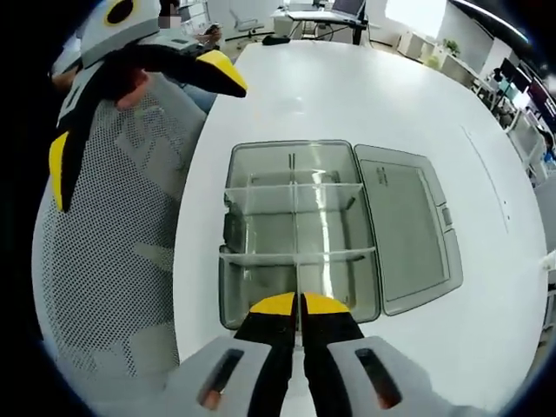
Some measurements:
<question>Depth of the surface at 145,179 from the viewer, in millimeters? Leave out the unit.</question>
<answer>174</answer>
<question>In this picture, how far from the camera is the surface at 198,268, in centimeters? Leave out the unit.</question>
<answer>16.5</answer>
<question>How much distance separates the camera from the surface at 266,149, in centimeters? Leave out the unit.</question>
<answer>17.5</answer>
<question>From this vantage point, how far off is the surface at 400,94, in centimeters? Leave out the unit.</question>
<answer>30.2</answer>
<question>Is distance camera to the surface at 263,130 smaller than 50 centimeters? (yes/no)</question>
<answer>yes</answer>
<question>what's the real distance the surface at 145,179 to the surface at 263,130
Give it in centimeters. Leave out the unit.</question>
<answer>17.5</answer>
